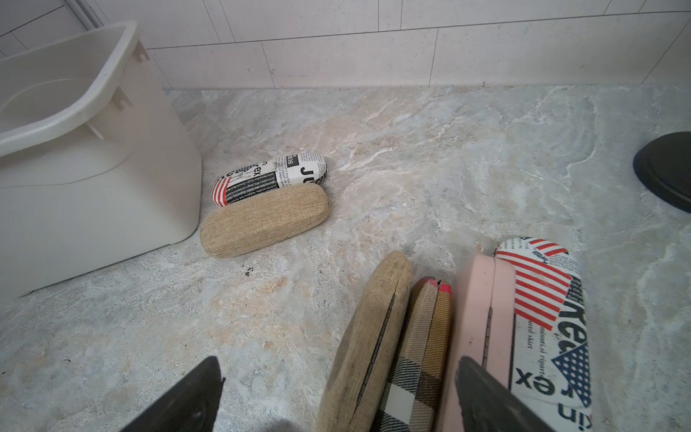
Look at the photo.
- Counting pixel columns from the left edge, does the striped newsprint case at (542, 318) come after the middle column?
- yes
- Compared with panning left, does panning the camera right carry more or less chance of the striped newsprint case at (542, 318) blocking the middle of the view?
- more
